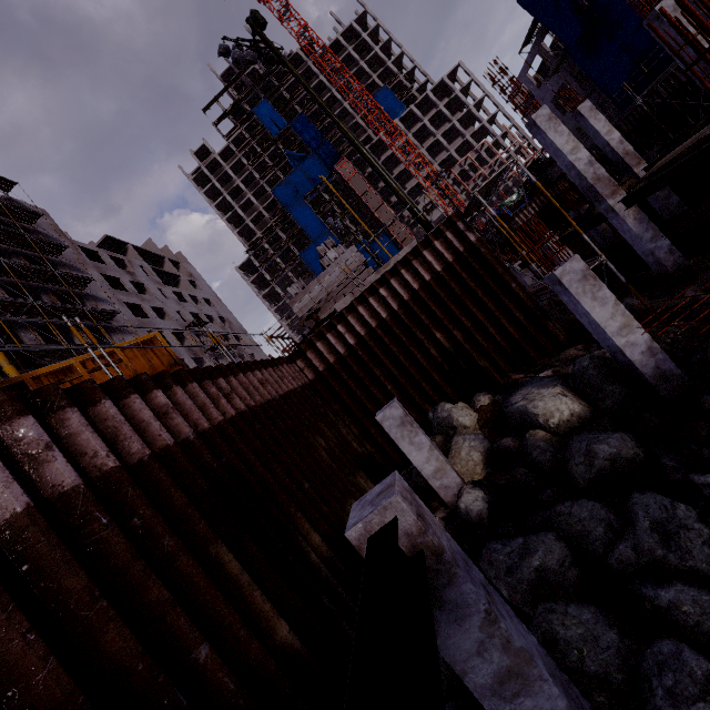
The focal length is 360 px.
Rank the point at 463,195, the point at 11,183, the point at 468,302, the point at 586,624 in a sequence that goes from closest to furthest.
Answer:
the point at 586,624, the point at 468,302, the point at 11,183, the point at 463,195

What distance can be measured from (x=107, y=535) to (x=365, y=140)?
88060mm

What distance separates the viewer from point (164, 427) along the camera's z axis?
5312 millimetres

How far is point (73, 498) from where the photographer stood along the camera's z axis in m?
3.44

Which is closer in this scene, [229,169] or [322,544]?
[322,544]

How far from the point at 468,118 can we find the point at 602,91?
49601mm

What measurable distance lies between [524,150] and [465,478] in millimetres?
74722

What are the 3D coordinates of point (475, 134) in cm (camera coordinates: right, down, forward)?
(2420, -4427, 7138)

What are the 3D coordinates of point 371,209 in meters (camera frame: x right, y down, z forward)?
(3.12, -28.30, 68.88)

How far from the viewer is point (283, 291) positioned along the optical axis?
7856 centimetres

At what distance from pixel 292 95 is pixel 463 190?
41.9 m

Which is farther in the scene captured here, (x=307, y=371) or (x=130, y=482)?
(x=307, y=371)

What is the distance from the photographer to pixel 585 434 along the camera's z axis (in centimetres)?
722

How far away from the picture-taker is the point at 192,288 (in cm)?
5734

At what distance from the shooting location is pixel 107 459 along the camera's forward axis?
3.98m

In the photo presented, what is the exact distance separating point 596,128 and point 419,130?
6532 cm

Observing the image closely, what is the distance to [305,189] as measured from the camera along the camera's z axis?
247ft

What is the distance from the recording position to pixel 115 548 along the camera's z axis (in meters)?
3.42

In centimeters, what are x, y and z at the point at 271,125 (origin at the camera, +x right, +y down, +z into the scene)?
(-1784, -4880, 7562)

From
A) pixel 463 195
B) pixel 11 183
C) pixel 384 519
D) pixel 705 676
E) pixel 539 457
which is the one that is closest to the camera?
pixel 384 519

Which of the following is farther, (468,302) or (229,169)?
(229,169)

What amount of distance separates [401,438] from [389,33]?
95.5 metres

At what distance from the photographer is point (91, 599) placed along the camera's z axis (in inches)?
116
